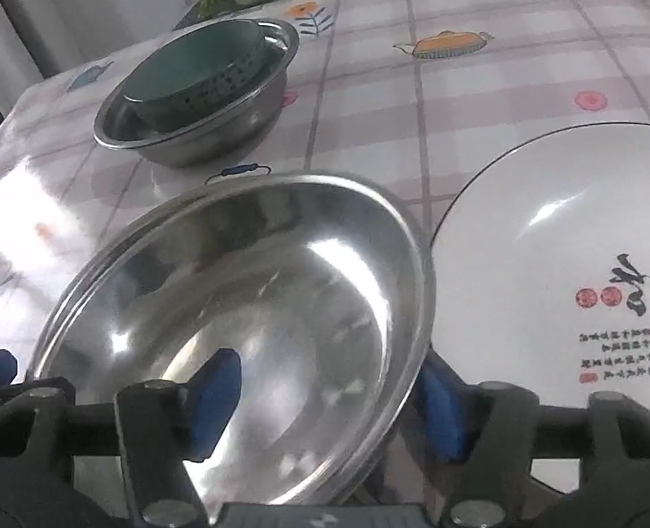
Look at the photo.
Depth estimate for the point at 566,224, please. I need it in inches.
8.7 inches.

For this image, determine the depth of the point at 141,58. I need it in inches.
22.0 inches.

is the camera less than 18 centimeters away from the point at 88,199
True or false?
False.

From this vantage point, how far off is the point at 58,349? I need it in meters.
0.189 meters.

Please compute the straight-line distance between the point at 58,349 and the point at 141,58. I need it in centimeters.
47.4 centimeters.

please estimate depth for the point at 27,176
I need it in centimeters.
45.4 centimeters.

